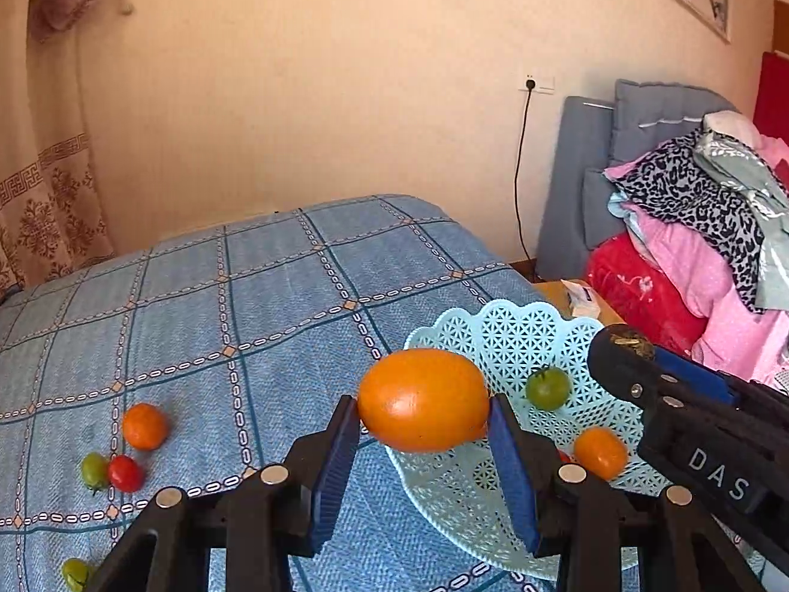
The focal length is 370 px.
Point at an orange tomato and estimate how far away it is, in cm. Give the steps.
Location: (425, 399)
Endpoints: (357, 400), (488, 400)
Size in the image = 488 − 357 = 131 px
Actual size ≈ 4.2 cm
Depth = focal length × actual size ÷ size in the image = 370 × 4.2 ÷ 131 = 11.9 cm
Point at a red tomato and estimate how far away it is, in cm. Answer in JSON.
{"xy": [125, 472], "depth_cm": 18.2}
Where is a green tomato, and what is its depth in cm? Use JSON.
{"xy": [548, 385], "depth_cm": 25.7}
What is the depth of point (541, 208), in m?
1.558
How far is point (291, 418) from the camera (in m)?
0.263
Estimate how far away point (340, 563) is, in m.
0.181
